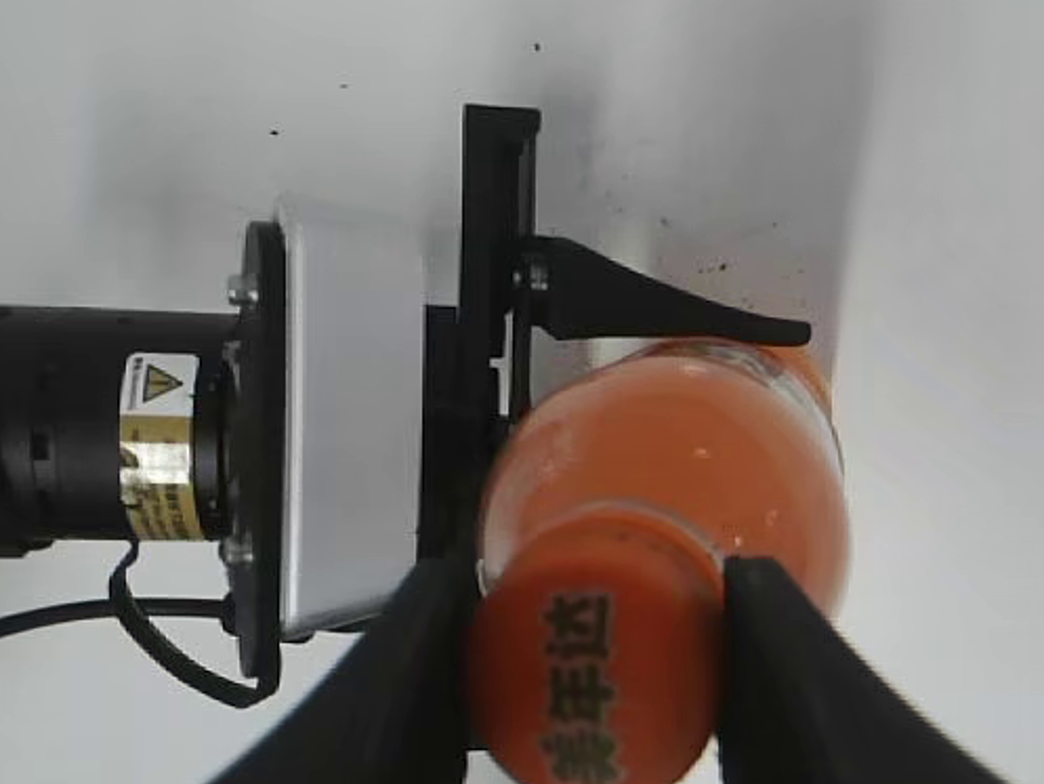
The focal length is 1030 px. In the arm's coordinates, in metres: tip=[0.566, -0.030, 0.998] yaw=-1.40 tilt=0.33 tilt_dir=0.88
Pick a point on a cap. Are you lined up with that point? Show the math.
Cap: pixel (589, 679)
Going straight down, the gripper lands at: (599, 637)
Error right in the picture ≈ 0.002 m
Error up in the picture ≈ 0.002 m
Picture right, in the arm's axes = (cos(yaw), sin(yaw)) = (cos(-1.40), sin(-1.40)) = (0.170, -0.985)
Picture up, in the arm's axes = (-sin(yaw), cos(yaw)) = (0.985, 0.170)
Move = error right · picture right + error up · picture up = 0.002 · (0.170, -0.985) + 0.002 · (0.985, 0.170) = (0.002, -0.002) m
Target = tip + move = (0.566, -0.030) + (0.002, -0.002) = (0.568, -0.032) m
Length of the move = √(0.002² + (-0.002)²) = 0.003 m
Lined up (within 0.02 m)? 0.003 < 0.02, so yes
